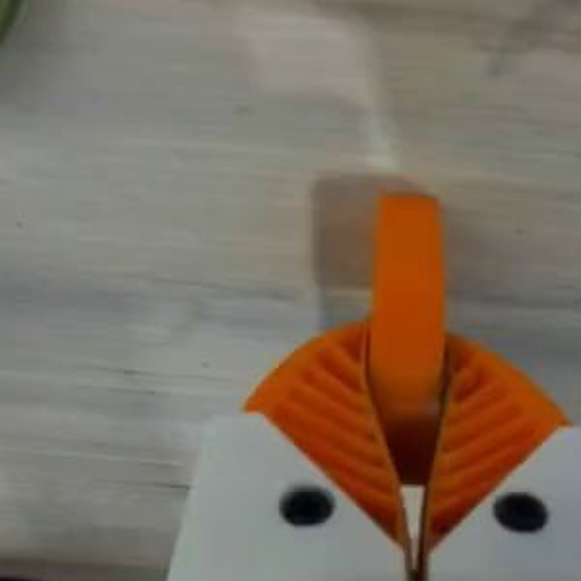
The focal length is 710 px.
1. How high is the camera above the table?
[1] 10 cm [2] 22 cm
2
